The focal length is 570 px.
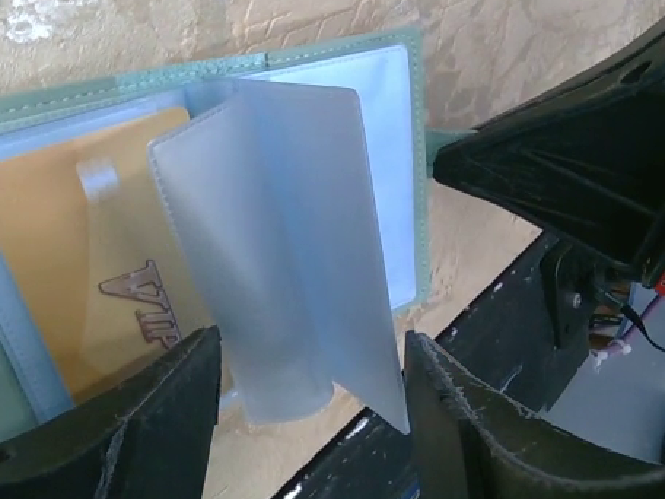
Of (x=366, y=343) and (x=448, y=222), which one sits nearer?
(x=366, y=343)

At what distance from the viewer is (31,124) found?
12.8cm

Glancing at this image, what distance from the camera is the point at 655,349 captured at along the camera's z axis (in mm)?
538

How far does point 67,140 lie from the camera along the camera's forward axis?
0.430 feet

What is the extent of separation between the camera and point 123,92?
14.1 centimetres

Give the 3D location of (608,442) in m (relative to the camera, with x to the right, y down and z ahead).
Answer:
(0.240, 0.168, 0.487)

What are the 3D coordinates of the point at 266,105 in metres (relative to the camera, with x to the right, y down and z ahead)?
(-0.017, -0.036, 0.142)

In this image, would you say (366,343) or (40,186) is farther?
(366,343)

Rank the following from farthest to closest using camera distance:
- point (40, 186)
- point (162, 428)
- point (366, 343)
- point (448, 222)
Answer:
1. point (448, 222)
2. point (366, 343)
3. point (40, 186)
4. point (162, 428)

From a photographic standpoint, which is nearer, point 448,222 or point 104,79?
point 104,79

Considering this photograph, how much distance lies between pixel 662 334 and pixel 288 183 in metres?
0.534

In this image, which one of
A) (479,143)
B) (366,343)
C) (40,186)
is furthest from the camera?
(479,143)

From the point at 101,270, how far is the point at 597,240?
15.7cm

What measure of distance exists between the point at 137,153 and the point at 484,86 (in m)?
0.177

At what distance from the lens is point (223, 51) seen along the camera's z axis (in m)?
0.164

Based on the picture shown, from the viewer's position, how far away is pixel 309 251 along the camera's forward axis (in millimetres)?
152

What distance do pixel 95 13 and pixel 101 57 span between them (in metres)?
0.010

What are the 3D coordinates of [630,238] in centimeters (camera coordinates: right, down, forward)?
(9.9, -0.4, 18.7)

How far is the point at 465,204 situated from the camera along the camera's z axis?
10.64 inches

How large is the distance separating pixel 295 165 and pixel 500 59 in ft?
0.549

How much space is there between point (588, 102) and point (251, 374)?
130 mm

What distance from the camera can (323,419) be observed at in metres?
0.227

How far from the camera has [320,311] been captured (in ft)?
0.526
